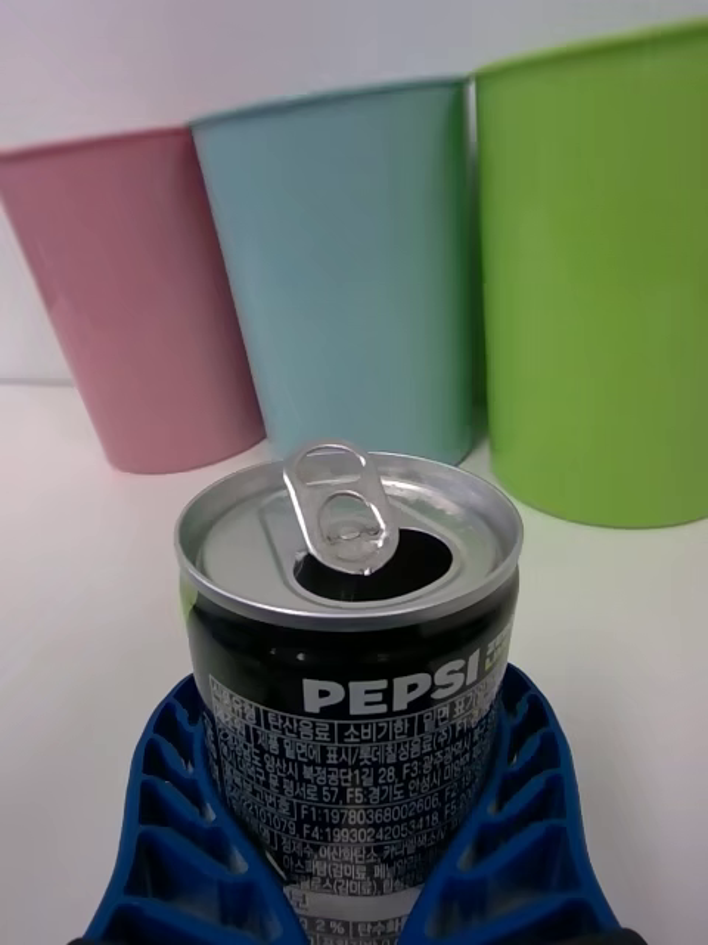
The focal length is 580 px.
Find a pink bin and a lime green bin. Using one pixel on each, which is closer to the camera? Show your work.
Pink bin: pixel (129, 263), depth ≈ 36.6 cm
Lime green bin: pixel (596, 192), depth ≈ 24.0 cm
Comparison: 24.0 < 36.6
Answer: lime green bin
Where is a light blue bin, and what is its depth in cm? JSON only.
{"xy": [350, 257], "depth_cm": 30.4}
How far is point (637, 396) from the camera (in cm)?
27.7
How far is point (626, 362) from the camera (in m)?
0.271
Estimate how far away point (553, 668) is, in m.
0.246
